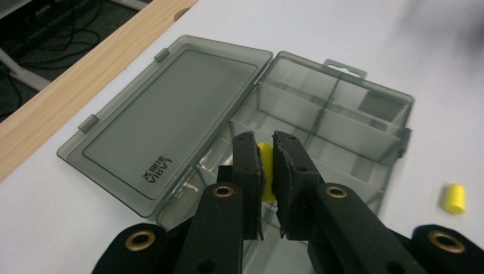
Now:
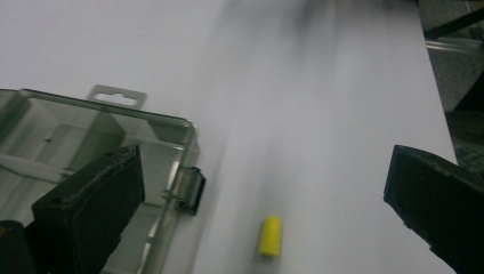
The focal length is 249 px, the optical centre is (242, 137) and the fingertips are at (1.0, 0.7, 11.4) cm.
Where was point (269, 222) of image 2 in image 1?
[454, 187]
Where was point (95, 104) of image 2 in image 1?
[336, 71]
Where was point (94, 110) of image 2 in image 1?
[329, 75]
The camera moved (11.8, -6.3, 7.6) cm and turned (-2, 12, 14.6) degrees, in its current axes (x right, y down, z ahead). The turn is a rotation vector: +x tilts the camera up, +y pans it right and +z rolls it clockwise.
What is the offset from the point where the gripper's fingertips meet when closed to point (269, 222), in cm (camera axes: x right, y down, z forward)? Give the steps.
In image 1: (454, 187)
Lens distortion: small
Without the rotation = (454, 187) rotated by (2, -12, -14.6) degrees = (380, 131)
Disparity in x = 380 - 269 = 111 px
Pixels from centre = 380 - 242 = 138 px
Depth = (focal length * move right - pixels from centre * move ahead) / disparity = (249 * 11.8 - 138 * 7.6) / 111 = (2938.2 - 1048.8) / 111 = 1889.4 / 111 = 17.0 cm
Right of the camera = (x - centre x) * depth / focal length = (269 - 242) * 17.0 / 249 = 1.8 cm
Down from the camera = (y - centre y) * depth / focal length = (222 - 137) * 17.0 / 249 = 5.8 cm
Offset = (right, down, depth) - fingertips = (1.8, 5.8, 17.0) - (1.0, 0.7, 11.4) = (0.8, 5.1, 5.6) cm
Between the fingers? no
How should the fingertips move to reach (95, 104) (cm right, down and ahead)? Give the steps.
In image 1: (336, 71)
Lens distortion: small
Without the rotation = (336, 71) rotated by (2, -12, -14.6) degrees = (262, 51)
Disparity in x = 262 - 95 = 167 px
Pixels from centre = 262 - 242 = 20 px
Depth = (focal length * move right - pixels from centre * move ahead) / disparity = (249 * 11.8 - 20 * 7.6) / 167 = (2938.2 - 152) / 167 = 2786.2 / 167 = 16.7 cm
Right of the camera = (x - centre x) * depth / focal length = (95 - 242) * 16.7 / 249 = -9.9 cm
Down from the camera = (y - centre y) * depth / focal length = (104 - 137) * 16.7 / 249 = -2.2 cm
Offset = (right, down, depth) - fingertips = (-9.9, -2.2, 16.7) - (1.0, 0.7, 11.4) = (-10.9, -2.9, 5.3) cm
Between the fingers? no
